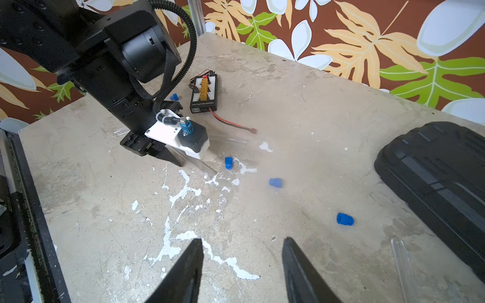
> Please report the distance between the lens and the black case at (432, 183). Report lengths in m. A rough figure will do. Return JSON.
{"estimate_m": 0.23}
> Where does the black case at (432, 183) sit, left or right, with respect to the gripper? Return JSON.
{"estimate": "right"}
